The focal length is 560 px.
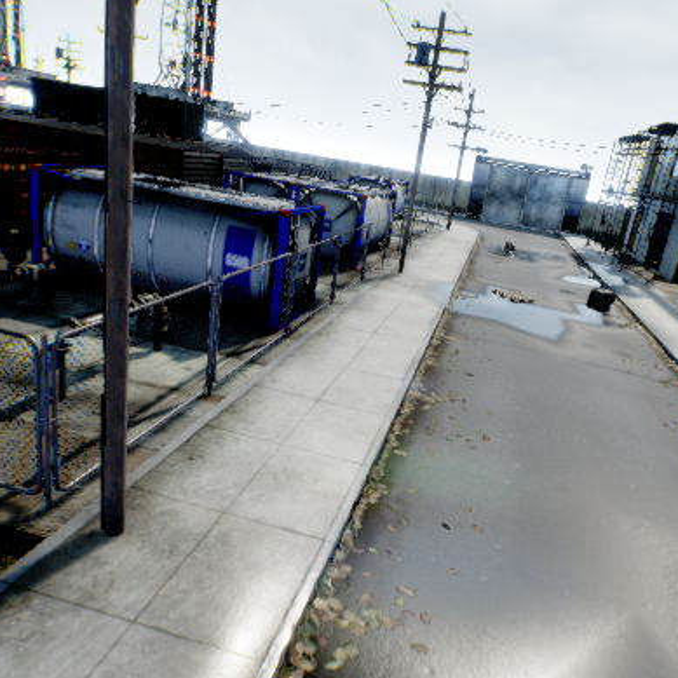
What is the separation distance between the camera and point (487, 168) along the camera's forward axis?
5598 centimetres

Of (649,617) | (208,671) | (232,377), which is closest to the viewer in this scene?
(208,671)

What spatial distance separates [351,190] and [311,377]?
13906mm

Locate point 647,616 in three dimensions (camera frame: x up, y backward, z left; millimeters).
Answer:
(-3398, -6559, -3791)

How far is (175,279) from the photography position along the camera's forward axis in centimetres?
1471

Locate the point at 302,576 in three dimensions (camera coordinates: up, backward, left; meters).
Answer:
(-2.67, -6.40, 0.39)

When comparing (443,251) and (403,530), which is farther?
(443,251)

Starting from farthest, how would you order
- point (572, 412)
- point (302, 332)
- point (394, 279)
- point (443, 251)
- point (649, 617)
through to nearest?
point (443, 251), point (394, 279), point (302, 332), point (572, 412), point (649, 617)

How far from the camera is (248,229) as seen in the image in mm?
13832

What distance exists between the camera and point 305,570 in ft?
21.3

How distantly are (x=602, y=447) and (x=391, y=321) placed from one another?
24.0ft

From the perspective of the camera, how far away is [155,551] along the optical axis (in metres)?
6.55

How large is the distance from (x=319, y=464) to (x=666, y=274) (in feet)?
109

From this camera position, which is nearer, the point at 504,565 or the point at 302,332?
the point at 504,565

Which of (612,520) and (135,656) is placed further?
(612,520)

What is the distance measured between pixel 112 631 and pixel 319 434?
14.9 feet

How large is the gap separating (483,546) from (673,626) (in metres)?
2.41

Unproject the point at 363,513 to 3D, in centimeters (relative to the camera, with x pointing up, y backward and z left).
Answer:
(-246, -793, -37)

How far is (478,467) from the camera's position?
9447 mm

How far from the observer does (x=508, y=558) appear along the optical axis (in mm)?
7313

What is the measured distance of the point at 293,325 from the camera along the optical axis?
14954 millimetres

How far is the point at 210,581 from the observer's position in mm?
6204

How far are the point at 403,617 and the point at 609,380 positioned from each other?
10.8 meters
